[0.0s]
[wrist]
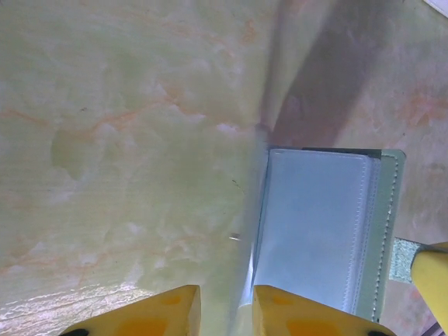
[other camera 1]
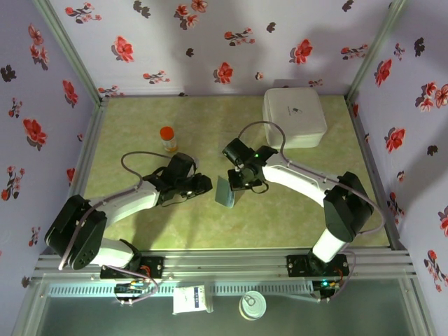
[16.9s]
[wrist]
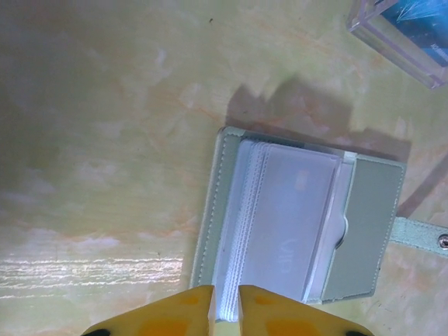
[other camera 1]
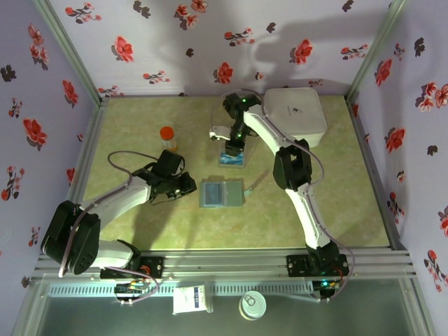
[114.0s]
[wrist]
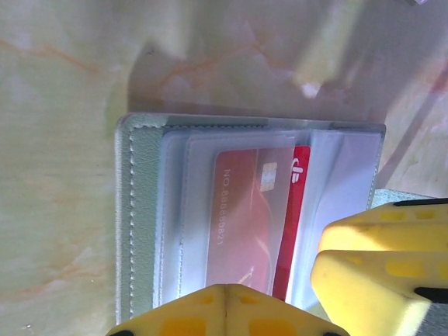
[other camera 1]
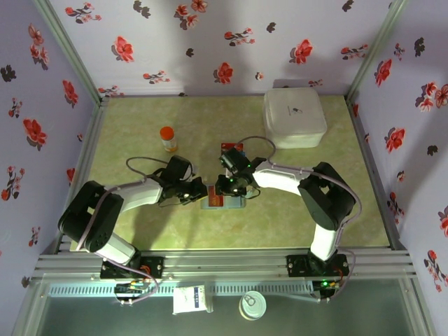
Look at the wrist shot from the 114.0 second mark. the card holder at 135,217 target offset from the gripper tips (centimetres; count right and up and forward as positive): [-3, 2, 0]
